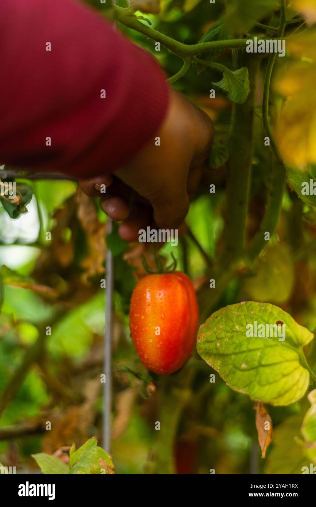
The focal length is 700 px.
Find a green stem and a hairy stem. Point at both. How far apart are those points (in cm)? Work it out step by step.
Green stem: pixel (240, 167), depth ≈ 46.3 cm
Hairy stem: pixel (270, 210), depth ≈ 47.0 cm
Offset across the image ≈ 3.5 cm
Depth offset = 47.0 - 46.3 = 0.7 cm
Straight-line distance = √(offset across the image² + depth offset²) = √(3.5² + 0.7²) = 3.6 cm
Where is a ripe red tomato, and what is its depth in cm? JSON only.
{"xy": [164, 321], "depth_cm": 44.4}
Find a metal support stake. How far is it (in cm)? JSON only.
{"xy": [108, 348], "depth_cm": 48.3}
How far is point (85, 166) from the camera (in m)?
0.359
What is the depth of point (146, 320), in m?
0.449
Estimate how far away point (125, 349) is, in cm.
62.7
